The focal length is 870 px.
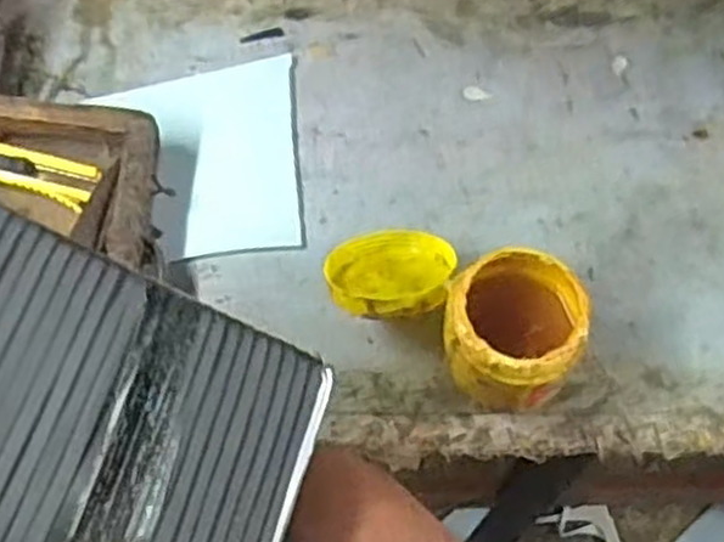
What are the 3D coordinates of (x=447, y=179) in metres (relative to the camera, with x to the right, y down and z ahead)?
(0.071, -0.074, 0.720)

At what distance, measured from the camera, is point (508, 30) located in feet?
2.584

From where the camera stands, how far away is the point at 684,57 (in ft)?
2.508

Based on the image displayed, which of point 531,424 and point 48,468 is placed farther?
point 531,424

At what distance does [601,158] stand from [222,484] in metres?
0.459

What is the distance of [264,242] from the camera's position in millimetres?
695

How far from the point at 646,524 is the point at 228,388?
779mm

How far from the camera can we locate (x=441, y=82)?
76.5 cm

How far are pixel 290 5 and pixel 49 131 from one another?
0.249m

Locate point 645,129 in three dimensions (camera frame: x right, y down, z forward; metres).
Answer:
(0.237, -0.117, 0.730)

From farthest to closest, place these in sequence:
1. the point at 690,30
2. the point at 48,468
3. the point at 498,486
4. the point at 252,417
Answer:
the point at 498,486, the point at 690,30, the point at 252,417, the point at 48,468

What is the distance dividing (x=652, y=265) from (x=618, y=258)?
27 mm

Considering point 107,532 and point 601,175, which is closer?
point 107,532

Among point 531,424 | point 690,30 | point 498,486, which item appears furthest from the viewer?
point 498,486

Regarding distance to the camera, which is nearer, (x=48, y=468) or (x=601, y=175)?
(x=48, y=468)

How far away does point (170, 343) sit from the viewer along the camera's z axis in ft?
1.322

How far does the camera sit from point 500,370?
1.813 feet

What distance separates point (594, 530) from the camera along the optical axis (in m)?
1.029

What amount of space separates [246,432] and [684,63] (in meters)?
0.550

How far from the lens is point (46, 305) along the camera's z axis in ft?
1.267

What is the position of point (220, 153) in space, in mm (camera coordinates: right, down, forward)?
(-114, -94, 726)

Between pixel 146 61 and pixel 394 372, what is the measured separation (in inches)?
14.06

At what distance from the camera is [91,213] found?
0.673m
